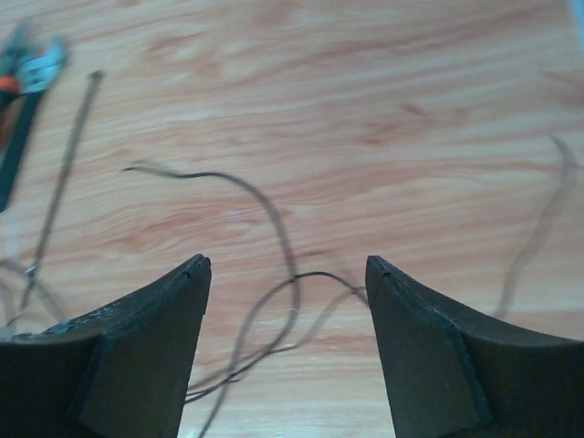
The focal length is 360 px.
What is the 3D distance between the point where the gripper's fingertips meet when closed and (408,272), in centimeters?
17.4

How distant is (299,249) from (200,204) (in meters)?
0.10

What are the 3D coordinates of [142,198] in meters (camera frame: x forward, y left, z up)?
(0.337, 0.140, 0.017)

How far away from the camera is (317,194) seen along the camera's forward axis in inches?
12.15

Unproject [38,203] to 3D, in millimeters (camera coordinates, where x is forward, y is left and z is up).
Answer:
(356, 254, 14)

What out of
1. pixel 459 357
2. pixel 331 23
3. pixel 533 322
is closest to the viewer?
pixel 459 357

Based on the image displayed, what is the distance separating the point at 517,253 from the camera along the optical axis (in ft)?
0.90

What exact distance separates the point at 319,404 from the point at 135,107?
0.32 metres

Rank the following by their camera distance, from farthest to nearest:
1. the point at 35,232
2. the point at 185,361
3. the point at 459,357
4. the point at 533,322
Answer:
the point at 35,232
the point at 533,322
the point at 185,361
the point at 459,357

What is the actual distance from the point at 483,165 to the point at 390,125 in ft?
0.27

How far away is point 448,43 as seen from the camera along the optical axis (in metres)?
0.30

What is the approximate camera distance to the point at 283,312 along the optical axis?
30.0 centimetres

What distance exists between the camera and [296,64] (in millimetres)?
327

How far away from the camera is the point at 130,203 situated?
1.111 feet

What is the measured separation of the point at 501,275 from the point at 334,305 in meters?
0.13

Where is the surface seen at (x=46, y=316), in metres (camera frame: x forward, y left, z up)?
(0.339, 0.235, -0.096)

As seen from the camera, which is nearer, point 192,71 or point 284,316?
point 284,316

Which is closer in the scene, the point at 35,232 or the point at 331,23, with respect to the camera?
the point at 331,23

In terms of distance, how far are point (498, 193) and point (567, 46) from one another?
0.441 feet

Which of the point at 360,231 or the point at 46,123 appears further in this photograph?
the point at 46,123

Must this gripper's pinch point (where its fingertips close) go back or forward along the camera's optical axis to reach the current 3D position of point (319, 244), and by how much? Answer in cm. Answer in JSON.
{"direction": "forward", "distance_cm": 15.4}

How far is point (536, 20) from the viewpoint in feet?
0.97

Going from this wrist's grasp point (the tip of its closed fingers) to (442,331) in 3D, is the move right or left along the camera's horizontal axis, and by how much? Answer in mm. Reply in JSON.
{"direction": "right", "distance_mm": 39}

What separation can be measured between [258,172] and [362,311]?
5.90 inches

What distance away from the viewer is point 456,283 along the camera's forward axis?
11.01 inches

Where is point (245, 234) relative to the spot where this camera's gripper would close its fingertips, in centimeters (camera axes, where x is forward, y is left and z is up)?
(16.6, 3.2, 0.4)

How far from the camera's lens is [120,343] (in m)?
0.07
